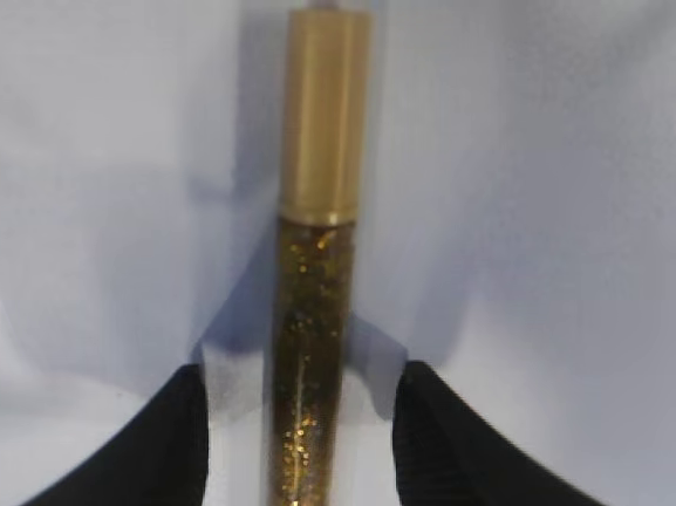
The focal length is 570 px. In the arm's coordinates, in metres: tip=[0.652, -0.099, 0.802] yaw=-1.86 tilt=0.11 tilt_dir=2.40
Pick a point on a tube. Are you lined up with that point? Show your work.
Tube: at (312, 353)
Where the gripper would land: (298, 380)
Error right in the image ≈ 0.003 m
Error up in the image ≈ 0.014 m
Image right, in the arm's axes = (cos(yaw), sin(yaw)) = (cos(-1.86), sin(-1.86)) = (-0.285, -0.958)
Image up, in the arm's axes = (-sin(yaw), cos(yaw)) = (0.958, -0.285)
Move = error right * image right + error up * image up = 0.003 * (-0.285, -0.958) + 0.014 * (0.958, -0.285) = (0.013, -0.007) m
Goal = tip + move = (0.652, -0.099) + (0.013, -0.007) = (0.665, -0.106) m
Distance to move = sqrt(0.013^2 + (-0.007)^2) = 0.015 m
Lined up (within 0.02 m)? 0.015 < 0.02, so yes
